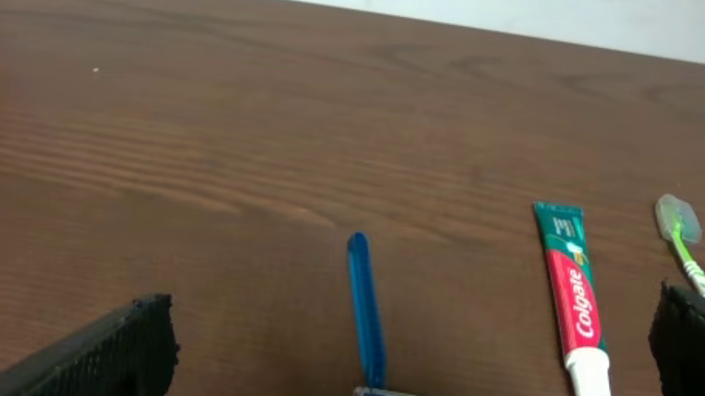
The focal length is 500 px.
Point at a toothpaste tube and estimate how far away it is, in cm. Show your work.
Pixel: (574, 308)
Edges: (557, 309), (596, 301)
Apparent size = sqrt((596 - 557)**2 + (309 - 301)**2) = 40 px
True size ~ 2.3 cm
Distance = focal length * true size / apparent size = 500 * 2.3 / 40 = 28.8 cm
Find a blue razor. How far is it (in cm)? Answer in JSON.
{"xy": [361, 308], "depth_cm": 27.3}
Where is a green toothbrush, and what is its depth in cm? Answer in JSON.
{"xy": [687, 251], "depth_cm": 33.2}
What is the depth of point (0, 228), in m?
0.284
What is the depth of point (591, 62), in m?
0.570
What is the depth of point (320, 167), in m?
0.364
